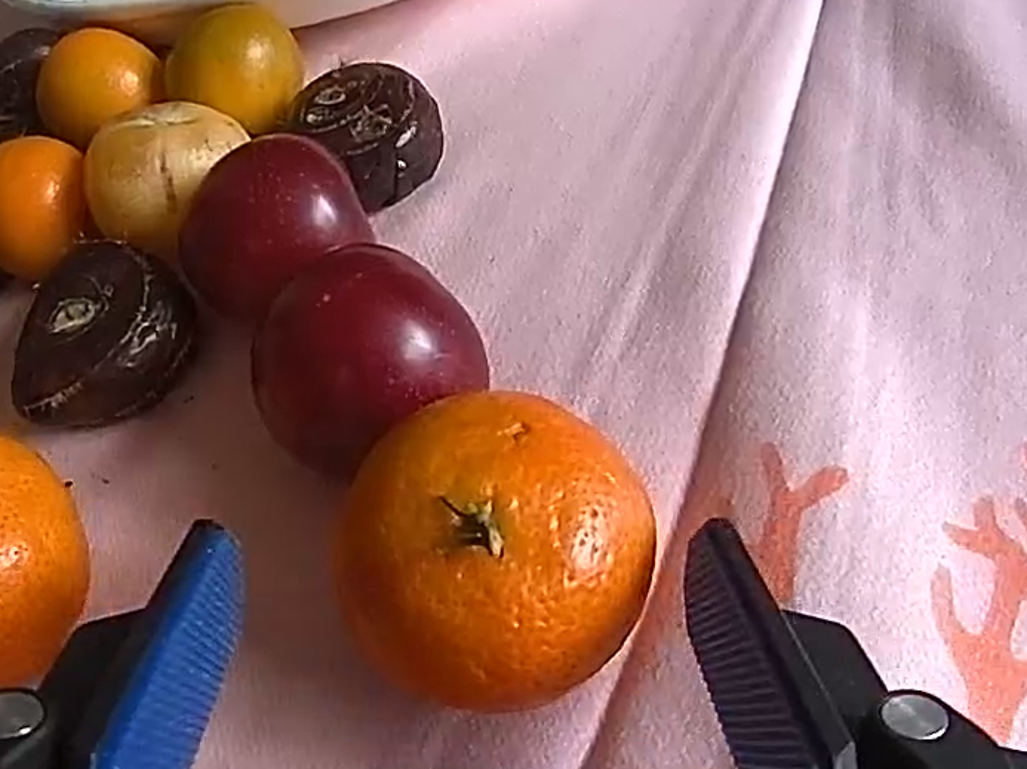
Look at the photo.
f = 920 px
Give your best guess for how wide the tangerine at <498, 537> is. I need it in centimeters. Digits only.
4.2

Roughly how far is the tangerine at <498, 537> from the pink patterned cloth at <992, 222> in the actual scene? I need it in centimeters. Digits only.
12.9

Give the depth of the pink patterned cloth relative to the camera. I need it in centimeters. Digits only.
16.8

